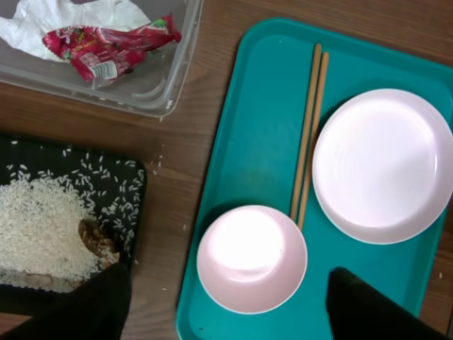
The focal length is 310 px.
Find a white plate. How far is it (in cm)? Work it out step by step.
Location: (385, 156)
Endpoints: (385, 89), (385, 243)
Size in pixels = 243 - 89 = 154 px
True size ≈ 18.8 cm
Distance from the camera = focal length × true size / size in pixels = 310 × 18.8 / 154 = 37.8 cm
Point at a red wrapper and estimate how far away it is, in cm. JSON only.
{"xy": [102, 51], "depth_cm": 29.4}
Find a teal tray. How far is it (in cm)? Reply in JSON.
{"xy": [253, 160], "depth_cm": 36.8}
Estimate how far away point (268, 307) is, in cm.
34.1
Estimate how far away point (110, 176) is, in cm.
35.3
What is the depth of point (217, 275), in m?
0.35
